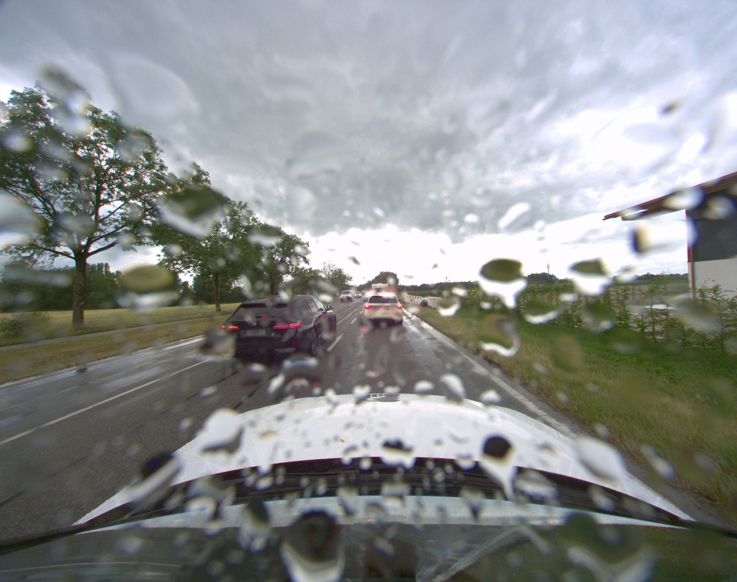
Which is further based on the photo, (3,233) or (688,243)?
(688,243)

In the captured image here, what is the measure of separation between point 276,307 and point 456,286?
76.7 feet

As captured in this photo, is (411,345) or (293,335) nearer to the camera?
(293,335)

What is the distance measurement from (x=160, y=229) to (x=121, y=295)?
291 ft

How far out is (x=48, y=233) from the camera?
13.9 m

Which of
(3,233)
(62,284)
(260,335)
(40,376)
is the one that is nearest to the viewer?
(260,335)

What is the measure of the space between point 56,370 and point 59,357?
2901mm

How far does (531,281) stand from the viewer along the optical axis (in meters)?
13.2

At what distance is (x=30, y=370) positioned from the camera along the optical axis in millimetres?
6726

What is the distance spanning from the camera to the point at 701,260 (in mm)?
20043

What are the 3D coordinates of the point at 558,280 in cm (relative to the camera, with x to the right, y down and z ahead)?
(764, -38, 1143)

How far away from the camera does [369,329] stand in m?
11.5

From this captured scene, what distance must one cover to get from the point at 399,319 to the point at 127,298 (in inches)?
3876

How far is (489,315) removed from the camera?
56.0 feet

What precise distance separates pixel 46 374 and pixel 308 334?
21.2ft

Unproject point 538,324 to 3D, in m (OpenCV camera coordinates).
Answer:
(7.13, 1.50, 11.90)

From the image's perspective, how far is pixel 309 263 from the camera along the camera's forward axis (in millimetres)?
44530

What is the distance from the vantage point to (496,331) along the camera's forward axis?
36.2 feet

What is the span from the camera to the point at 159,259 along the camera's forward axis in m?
29.1

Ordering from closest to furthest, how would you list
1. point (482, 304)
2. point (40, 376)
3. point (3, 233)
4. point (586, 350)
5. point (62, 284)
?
1. point (40, 376)
2. point (586, 350)
3. point (3, 233)
4. point (482, 304)
5. point (62, 284)

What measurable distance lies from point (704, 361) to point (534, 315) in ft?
24.2

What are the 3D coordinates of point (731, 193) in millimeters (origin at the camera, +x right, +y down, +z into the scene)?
(23714, -6306, 18280)

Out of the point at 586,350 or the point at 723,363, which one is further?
the point at 586,350
